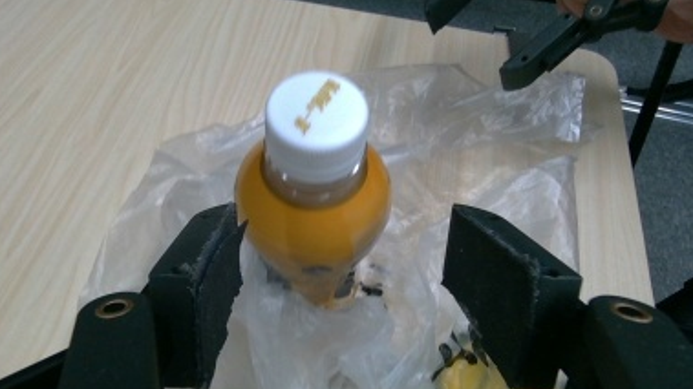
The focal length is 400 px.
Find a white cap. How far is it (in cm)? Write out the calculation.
Position in the image: (315, 106)
Edge pixels: (317, 72), (317, 183)
Size in pixels = 183 - 72 = 111 px
Actual size ~ 3.3 cm
Distance = focal length * actual size / size in pixels = 400 * 3.3 / 111 = 11.9 cm
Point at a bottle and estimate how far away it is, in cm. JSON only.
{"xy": [313, 178], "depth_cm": 11.7}
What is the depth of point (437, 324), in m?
0.238
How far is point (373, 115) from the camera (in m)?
0.310
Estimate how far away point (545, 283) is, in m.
0.069
